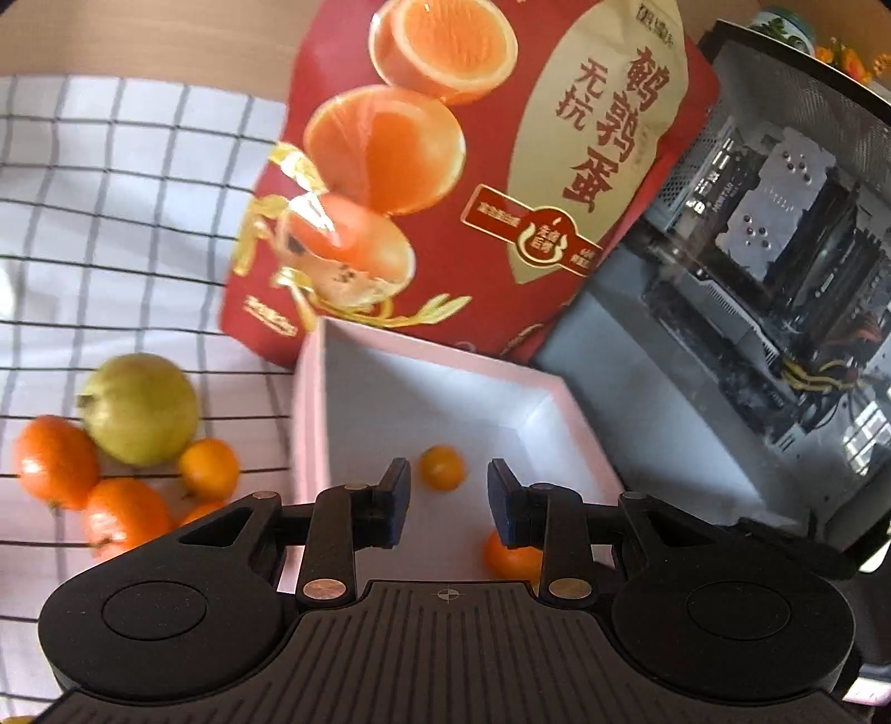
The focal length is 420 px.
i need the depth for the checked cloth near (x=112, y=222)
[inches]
Close to 7.8 inches.

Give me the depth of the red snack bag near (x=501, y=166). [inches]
Somewhere near 8.5 inches.

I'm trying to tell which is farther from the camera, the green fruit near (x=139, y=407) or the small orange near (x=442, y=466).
Looks like the small orange.

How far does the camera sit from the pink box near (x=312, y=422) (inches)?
The camera is 7.2 inches from the pink box near (x=312, y=422).

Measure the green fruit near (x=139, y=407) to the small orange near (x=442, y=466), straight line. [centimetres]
I get 18.1 centimetres.

